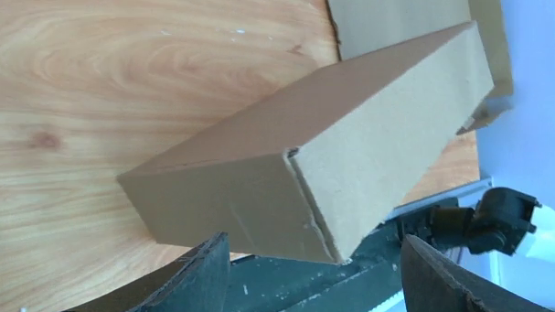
Compute the depth of the cardboard at (293, 175) in camera coordinates. In millimeters, please.
173 mm, roughly.
For alignment with the cardboard at (293, 175), what lateral step should the arm take, in millimeters?
10 mm left to line up with the cardboard at (293, 175).
